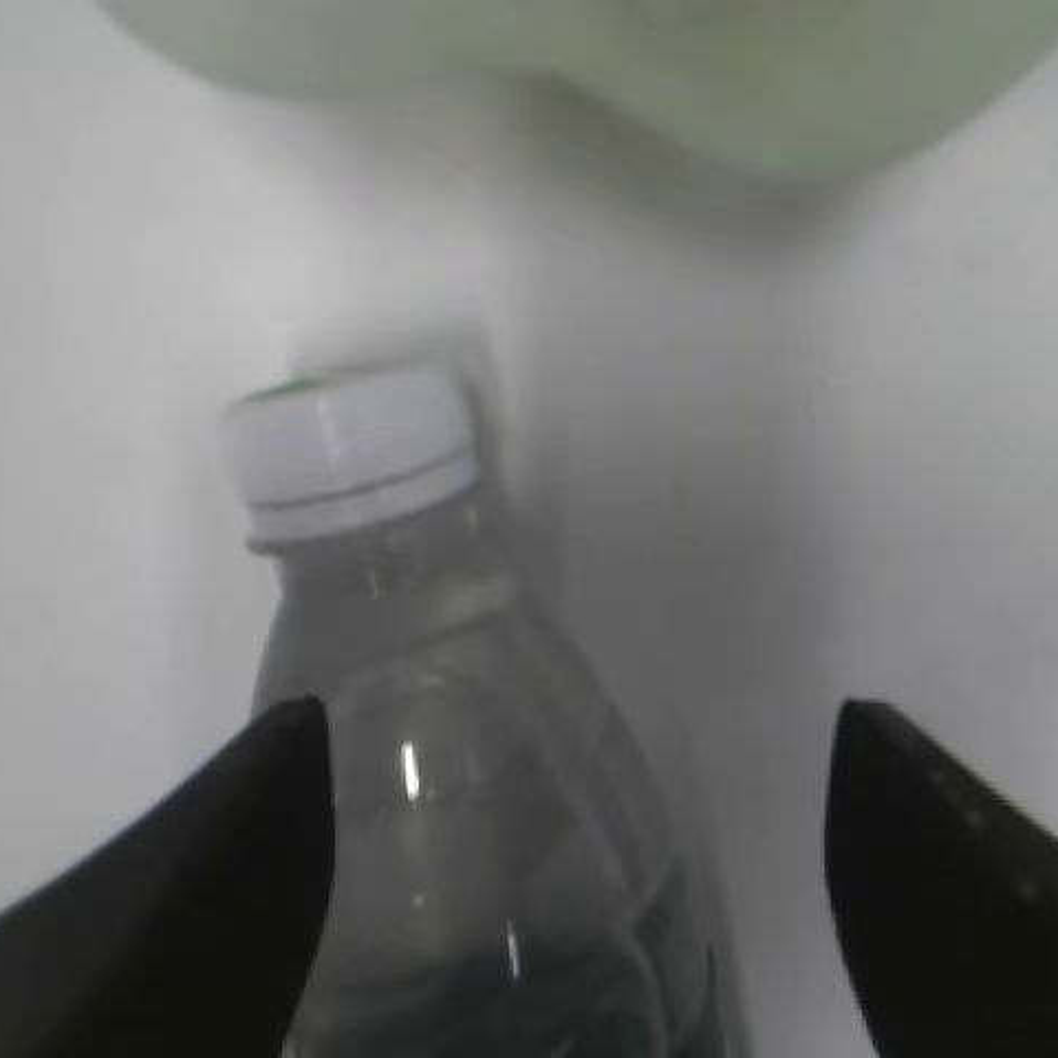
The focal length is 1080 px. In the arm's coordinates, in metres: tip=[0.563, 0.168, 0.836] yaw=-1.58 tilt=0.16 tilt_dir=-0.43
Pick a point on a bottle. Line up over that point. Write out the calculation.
Bottle: at (514, 737)
Where the gripper would land: (544, 613)
Error right in the picture ≈ -0.005 m
Error up in the picture ≈ -0.015 m
Picture right, in the arm's axes = (cos(yaw), sin(yaw)) = (cos(-1.58), sin(-1.58)) = (-0.009, -1.000)
Picture up, in the arm's axes = (-sin(yaw), cos(yaw)) = (1.000, -0.009)
Move = error right · picture right + error up · picture up = -0.005 · (-0.009, -1.000) + (-0.015) · (1.000, -0.009) = (-0.015, 0.005) m
New position = tip + move = (0.563, 0.168) + (-0.015, 0.005) = (0.548, 0.173) m
Distance to move = √((-0.015)² + 0.005²) = 0.016 m
Already lined up (within 0.02 m)? 0.016 < 0.02, so yes
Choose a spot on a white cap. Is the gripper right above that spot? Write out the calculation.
White cap: at (347, 450)
Where the gripper would land: (544, 613)
Error right in the picture ≈ -0.029 m
Error up in the picture ≈ 0.029 m
Picture right, in the arm's axes = (cos(yaw), sin(yaw)) = (cos(-1.58), sin(-1.58)) = (-0.009, -1.000)
Picture up, in the arm's axes = (-sin(yaw), cos(yaw)) = (1.000, -0.009)
Move = error right · picture right + error up · picture up = -0.029 · (-0.009, -1.000) + 0.029 · (1.000, -0.009) = (0.029, 0.029) m
New position = tip + move = (0.563, 0.168) + (0.029, 0.029) = (0.592, 0.197) m
Distance to move = √(0.029² + 0.029²) = 0.041 m
Lined up (within 0.02 m)? 0.041 ≥ 0.02, so no
